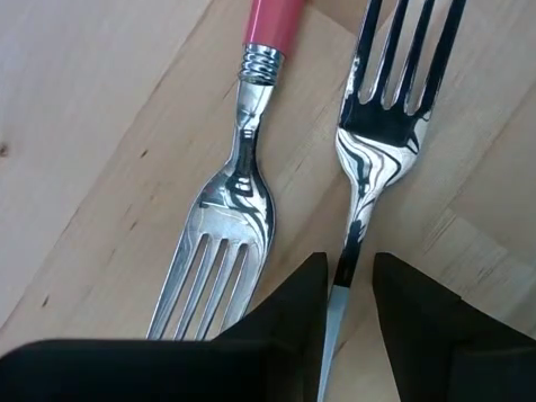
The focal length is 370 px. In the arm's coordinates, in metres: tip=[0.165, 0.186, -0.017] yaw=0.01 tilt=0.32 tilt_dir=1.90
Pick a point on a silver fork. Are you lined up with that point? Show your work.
Silver fork: at (382, 131)
Going straight down, the gripper lands at: (350, 266)
Gap right in the image ≈ 0.009 m
Gap up in the image ≈ 0.039 m
Image right, in the arm's axes = (cos(yaw), sin(yaw)) = (cos(0.01), sin(0.01)) = (1.000, 0.010)
Image up, in the arm's axes = (-sin(yaw), cos(yaw)) = (-0.010, 1.000)
Move = gap right · image right + gap up · image up = 0.009 · (1.000, 0.010) + 0.039 · (-0.010, 1.000) = (0.009, 0.039) m
Target = tip + move = (0.165, 0.186) + (0.009, 0.039) = (0.174, 0.225) m
Length of the move = √(0.009² + 0.039²) = 0.040 m
Lined up (within 0.02 m)? 0.040 ≥ 0.02, so no
